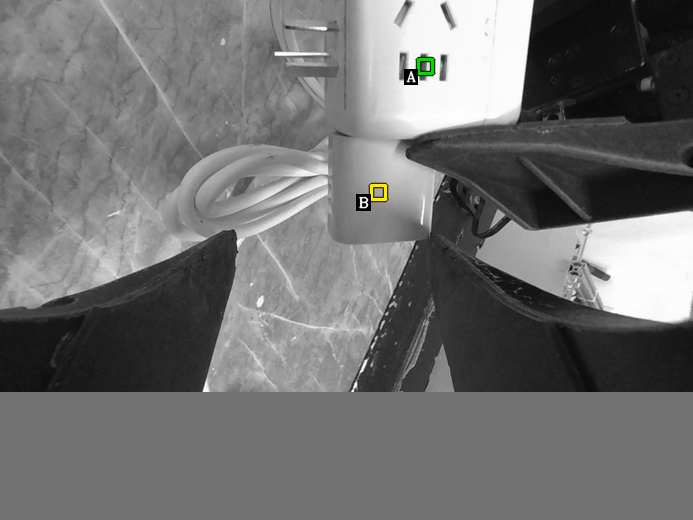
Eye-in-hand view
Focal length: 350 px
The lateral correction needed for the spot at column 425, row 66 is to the right.
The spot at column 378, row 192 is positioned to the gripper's right.
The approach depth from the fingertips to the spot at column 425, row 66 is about 1.3 cm.
